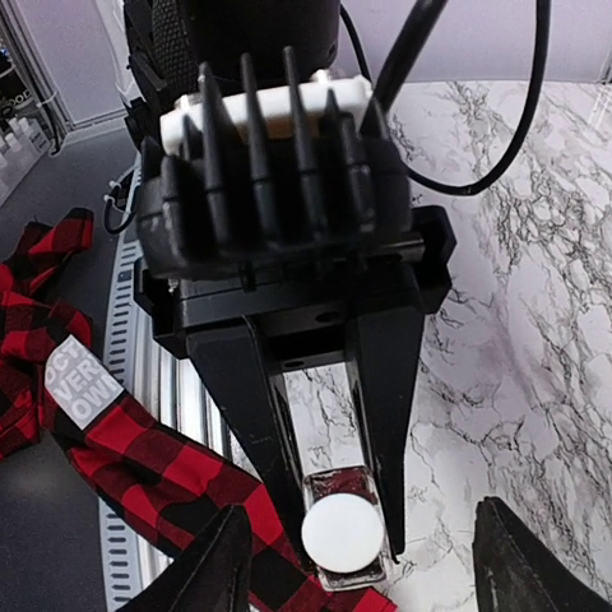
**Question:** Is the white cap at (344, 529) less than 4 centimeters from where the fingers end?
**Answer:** yes

